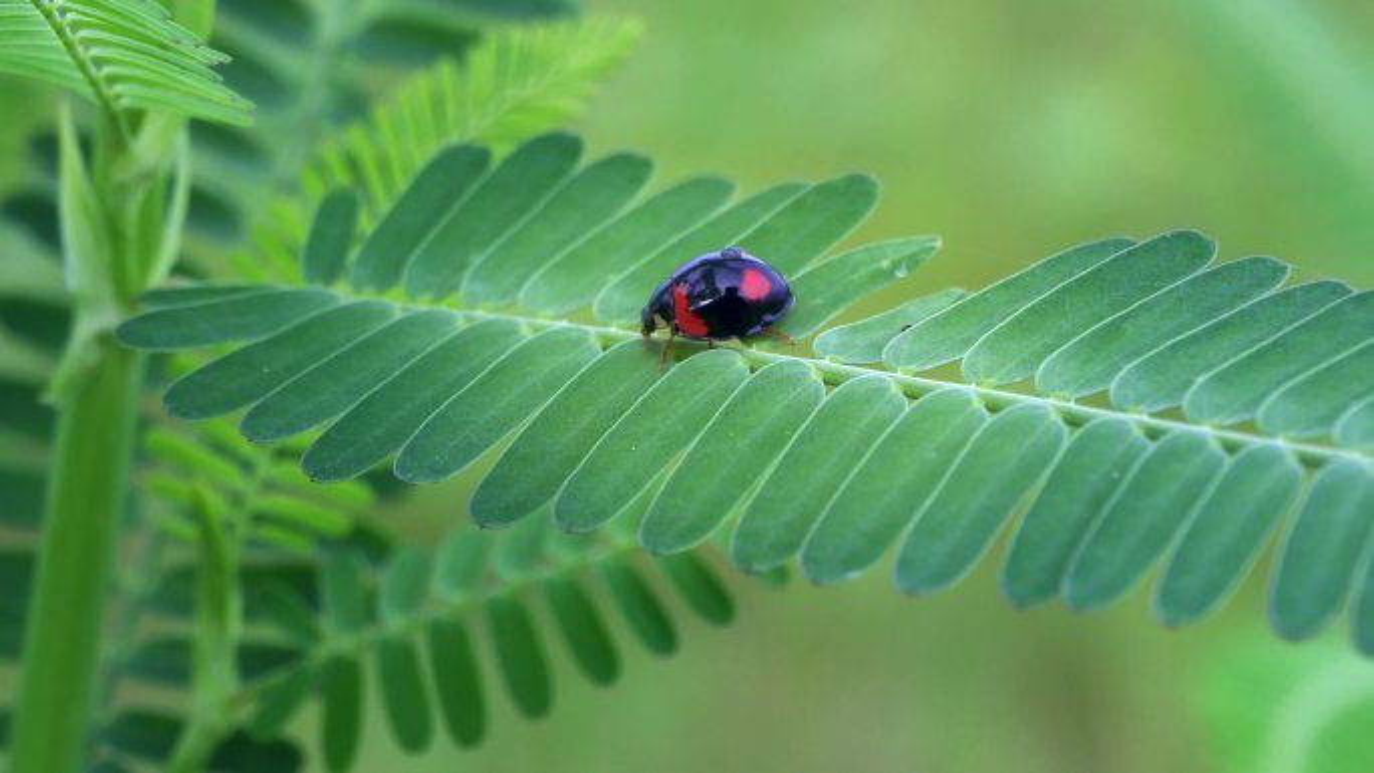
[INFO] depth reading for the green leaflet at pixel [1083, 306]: 6.7 centimeters.
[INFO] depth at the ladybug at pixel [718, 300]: 7.0 centimeters.
